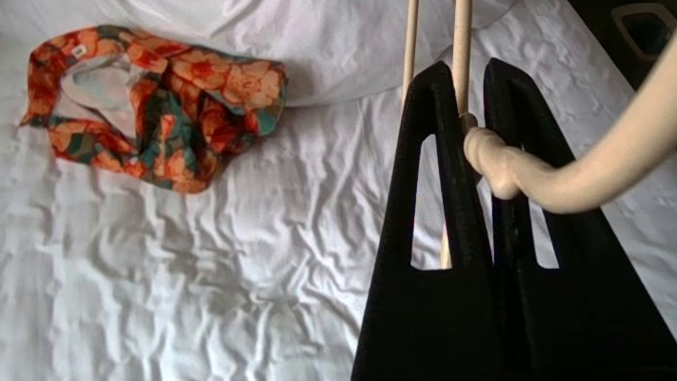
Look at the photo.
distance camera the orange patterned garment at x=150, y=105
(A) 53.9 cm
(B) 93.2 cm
B
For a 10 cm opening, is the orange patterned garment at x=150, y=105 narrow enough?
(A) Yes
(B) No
B
